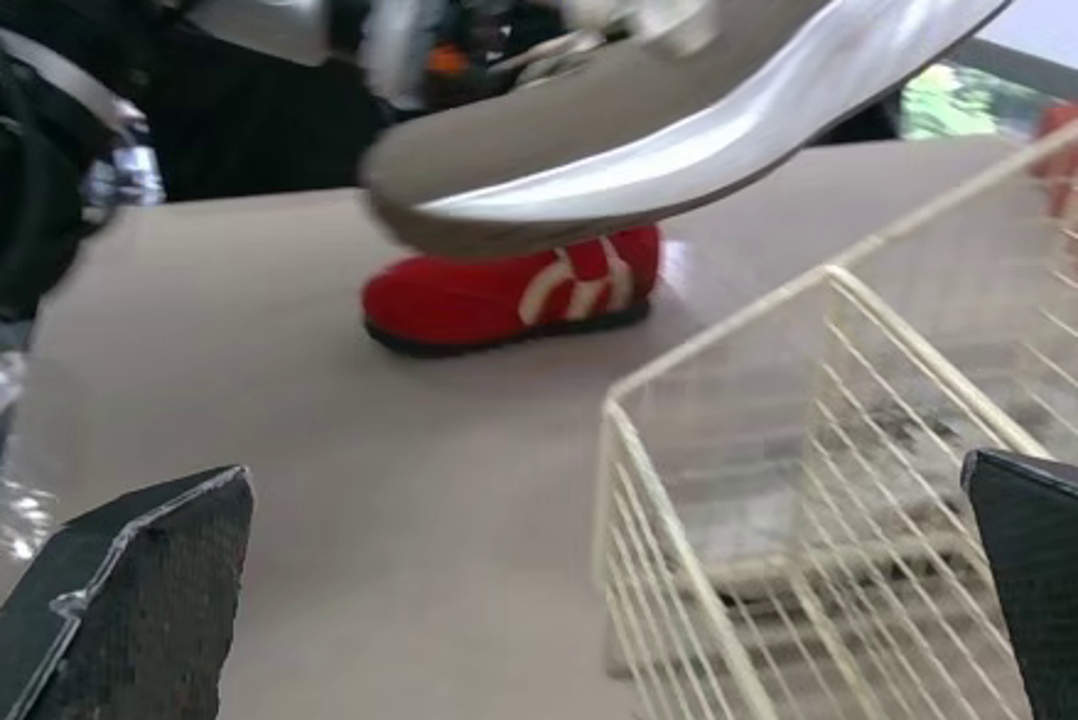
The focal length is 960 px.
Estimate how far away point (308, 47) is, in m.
0.38
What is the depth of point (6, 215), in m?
0.31
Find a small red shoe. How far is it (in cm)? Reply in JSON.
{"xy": [433, 308], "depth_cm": 45.9}
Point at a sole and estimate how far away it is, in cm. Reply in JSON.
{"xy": [639, 310], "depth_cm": 48.6}
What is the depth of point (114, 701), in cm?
6.9
